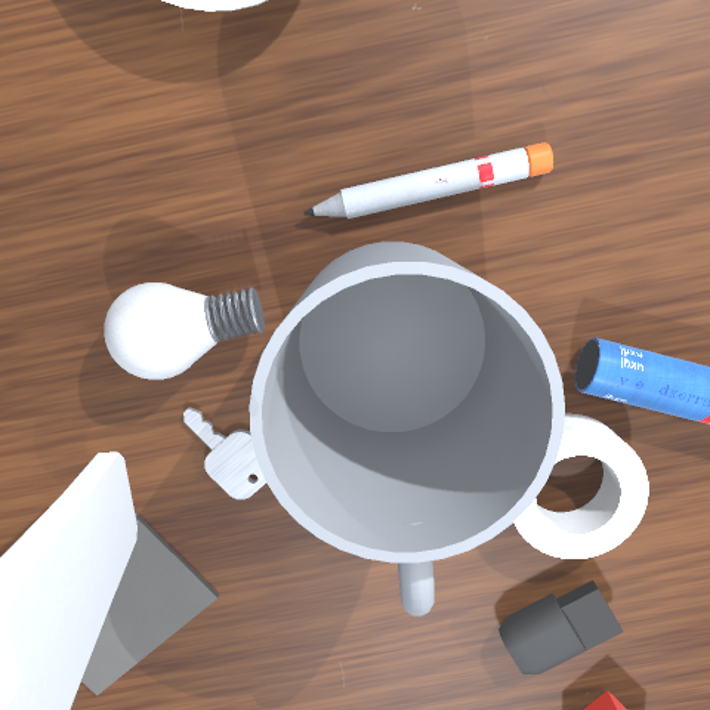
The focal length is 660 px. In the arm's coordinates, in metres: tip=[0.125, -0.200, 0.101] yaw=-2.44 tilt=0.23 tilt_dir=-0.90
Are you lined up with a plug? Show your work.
Plug: at (558, 629)
Spot straight below the gripper: (394, 333)
Error right in the picture ≈ 0.066 m
Error up in the picture ≈ -0.117 m
Picture right, in the arm's axes = (cos(yaw), sin(yaw)) = (cos(-2.44), sin(-2.44)) = (-0.764, -0.645)
Picture up, in the arm's axes = (-sin(yaw), cos(yaw)) = (0.645, -0.764)
Move = error right × picture right + error up × picture up = 0.066 × (-0.764, -0.645) + (-0.117) × (0.645, -0.764) = (-0.126, 0.047) m
New position = tip + move = (0.125, -0.200) + (-0.126, 0.047) = (-0.001, -0.153) m
Length of the move = √((-0.126)² + 0.047²) = 0.134 m
Lined up (within 0.02 m)? 0.134 ≥ 0.02, so no
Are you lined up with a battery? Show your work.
Battery: at (678, 388)
Spot straight below the gripper: (394, 333)
Error right in the picture ≈ 0.101 m
Error up in the picture ≈ -0.017 m
Picture right, in the arm's axes = (cos(yaw), sin(yaw)) = (cos(-2.44), sin(-2.44)) = (-0.764, -0.645)
Picture up, in the arm's axes = (-sin(yaw), cos(yaw)) = (0.645, -0.764)
Move = error right × picture right + error up × picture up = 0.101 × (-0.764, -0.645) + (-0.017) × (0.645, -0.764) = (-0.088, -0.052) m
New position = tip + move = (0.125, -0.200) + (-0.088, -0.052) = (0.037, -0.252) m
Length of the move = √((-0.088)² + (-0.052)²) = 0.102 m
Lined up (within 0.02 m)? 0.102 ≥ 0.02, so no
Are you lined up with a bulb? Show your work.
Bulb: at (175, 327)
Spot straight below the gripper: (394, 333)
Error right in the picture ≈ -0.075 m
Error up in the picture ≈ 0.007 m
Picture right, in the arm's axes = (cos(yaw), sin(yaw)) = (cos(-2.44), sin(-2.44)) = (-0.764, -0.645)
Picture up, in the arm's axes = (-sin(yaw), cos(yaw)) = (0.645, -0.764)
Move = error right × picture right + error up × picture up = -0.075 × (-0.764, -0.645) + 0.007 × (0.645, -0.764) = (0.062, 0.043) m
New position = tip + move = (0.125, -0.200) + (0.062, 0.043) = (0.187, -0.157) m
Length of the move = √(0.062² + 0.043²) = 0.075 m
Lined up (within 0.02 m)? 0.075 ≥ 0.02, so no
